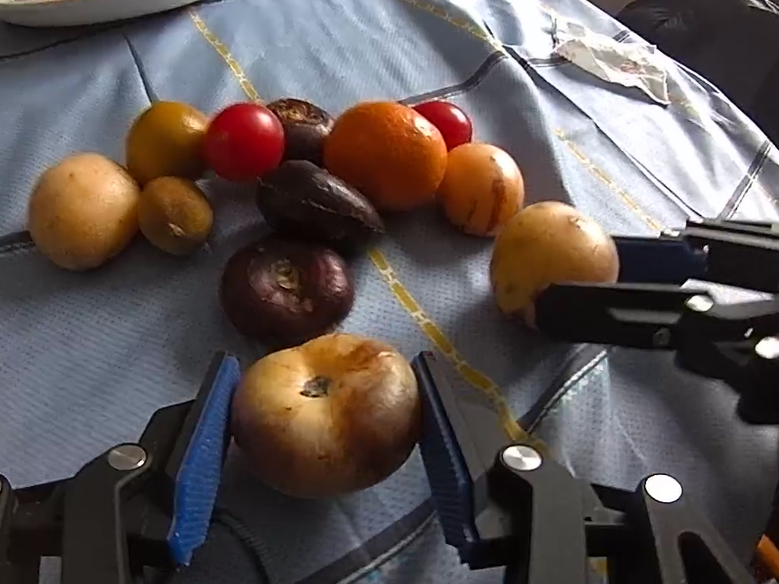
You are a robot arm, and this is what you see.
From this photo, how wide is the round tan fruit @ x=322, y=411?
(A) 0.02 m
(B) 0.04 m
B

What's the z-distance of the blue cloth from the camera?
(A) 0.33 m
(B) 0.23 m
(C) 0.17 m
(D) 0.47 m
A

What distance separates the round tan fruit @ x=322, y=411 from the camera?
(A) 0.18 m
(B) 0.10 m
B

